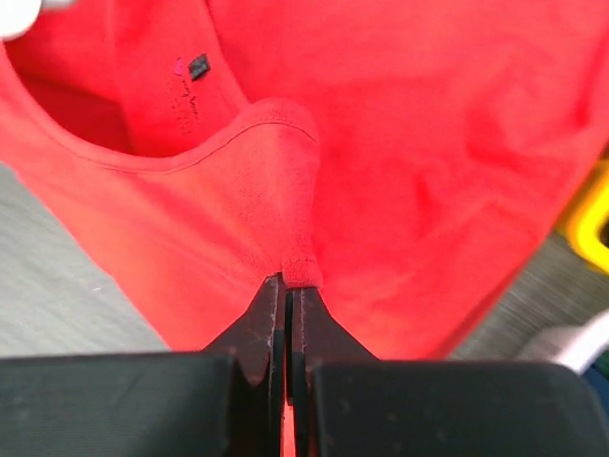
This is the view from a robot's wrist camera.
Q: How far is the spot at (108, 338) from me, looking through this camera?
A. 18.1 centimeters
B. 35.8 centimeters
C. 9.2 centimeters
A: B
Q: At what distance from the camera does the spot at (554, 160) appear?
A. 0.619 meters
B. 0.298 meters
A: B
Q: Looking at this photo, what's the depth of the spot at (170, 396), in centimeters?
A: 3.2 centimeters
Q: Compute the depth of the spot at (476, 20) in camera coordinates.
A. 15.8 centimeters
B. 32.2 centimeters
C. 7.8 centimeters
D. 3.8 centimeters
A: B
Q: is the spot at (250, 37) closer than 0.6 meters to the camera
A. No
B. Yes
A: B
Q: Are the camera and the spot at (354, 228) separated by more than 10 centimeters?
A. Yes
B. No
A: A
